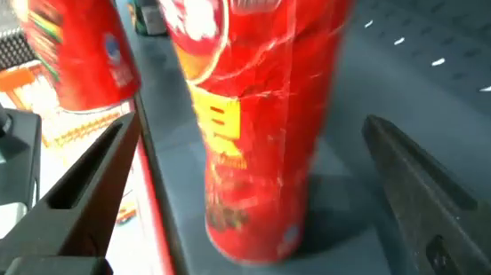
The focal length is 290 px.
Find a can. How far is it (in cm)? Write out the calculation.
Location: (67, 12)
Endpoints: (33, 49), (117, 12)
Size in the image = sqrt((117 - 33)^2 + (49 - 12)^2) = 92 px
Real size: about 6.1 cm
Depth = focal length * real size / size in the image = 290 * 6.1 / 92 = 19.2 cm
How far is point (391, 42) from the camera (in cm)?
35.6
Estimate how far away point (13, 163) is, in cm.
42.4
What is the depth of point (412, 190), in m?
0.089
